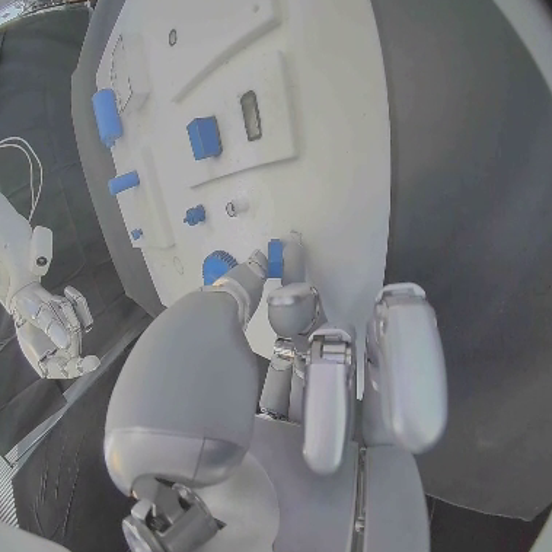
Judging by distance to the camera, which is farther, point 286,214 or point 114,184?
point 114,184

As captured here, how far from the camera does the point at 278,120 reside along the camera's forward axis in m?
0.11

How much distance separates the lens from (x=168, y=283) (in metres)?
0.29

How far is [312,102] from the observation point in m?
0.10

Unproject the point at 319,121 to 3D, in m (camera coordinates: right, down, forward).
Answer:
(0.026, -0.072, 0.103)

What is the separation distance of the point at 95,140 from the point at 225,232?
0.44 meters

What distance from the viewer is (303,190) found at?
0.13m

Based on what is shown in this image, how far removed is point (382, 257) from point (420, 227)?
0.03 meters

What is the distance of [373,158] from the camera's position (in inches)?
3.83

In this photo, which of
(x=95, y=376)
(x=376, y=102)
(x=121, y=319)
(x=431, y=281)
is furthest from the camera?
(x=121, y=319)

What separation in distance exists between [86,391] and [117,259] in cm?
80.6

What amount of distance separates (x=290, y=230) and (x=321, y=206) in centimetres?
2.8

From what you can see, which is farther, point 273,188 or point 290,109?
point 273,188

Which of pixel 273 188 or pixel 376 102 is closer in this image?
pixel 376 102

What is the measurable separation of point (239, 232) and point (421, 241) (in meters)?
0.14

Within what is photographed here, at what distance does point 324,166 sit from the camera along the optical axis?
0.371ft

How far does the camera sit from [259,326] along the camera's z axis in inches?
8.11

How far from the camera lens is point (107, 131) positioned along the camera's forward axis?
0.19 metres

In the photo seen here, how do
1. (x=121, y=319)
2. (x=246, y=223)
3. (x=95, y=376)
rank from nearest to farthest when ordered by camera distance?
(x=246, y=223) → (x=95, y=376) → (x=121, y=319)

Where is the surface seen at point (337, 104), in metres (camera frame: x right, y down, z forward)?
(0.035, -0.076, 0.094)

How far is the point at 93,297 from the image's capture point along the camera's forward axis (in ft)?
2.73

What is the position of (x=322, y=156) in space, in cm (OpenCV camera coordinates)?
(2.8, -5.7, 11.1)

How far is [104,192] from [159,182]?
0.34 meters
